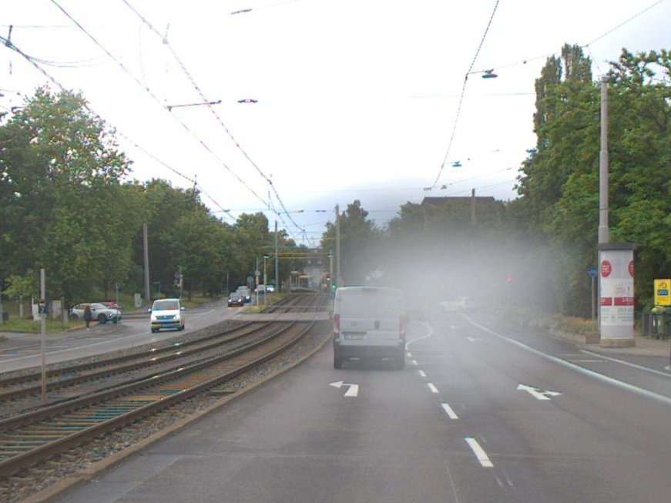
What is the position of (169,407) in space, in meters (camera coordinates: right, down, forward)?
(-2.80, 2.53, 21.02)

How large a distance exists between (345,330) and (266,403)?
12464 millimetres

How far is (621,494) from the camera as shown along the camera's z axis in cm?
1094

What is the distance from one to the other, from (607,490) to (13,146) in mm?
54888

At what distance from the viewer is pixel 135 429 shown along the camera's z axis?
1710cm

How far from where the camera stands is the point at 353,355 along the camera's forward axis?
1329 inches

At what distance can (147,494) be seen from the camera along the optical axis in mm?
10850

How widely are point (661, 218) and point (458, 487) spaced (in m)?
56.6

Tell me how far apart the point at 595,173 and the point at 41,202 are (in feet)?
95.3

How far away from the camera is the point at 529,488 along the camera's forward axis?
11209 millimetres

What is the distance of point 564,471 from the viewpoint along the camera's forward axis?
12650mm

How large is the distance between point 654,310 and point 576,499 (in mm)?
50690

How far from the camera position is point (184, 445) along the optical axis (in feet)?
47.9

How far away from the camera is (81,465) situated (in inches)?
478

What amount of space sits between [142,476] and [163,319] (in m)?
66.8

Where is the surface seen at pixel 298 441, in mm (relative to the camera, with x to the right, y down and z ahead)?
(-458, 2248, 15340)

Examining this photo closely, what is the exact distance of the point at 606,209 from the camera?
56.2 meters

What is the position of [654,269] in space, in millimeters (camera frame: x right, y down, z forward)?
(17774, 943, 69003)
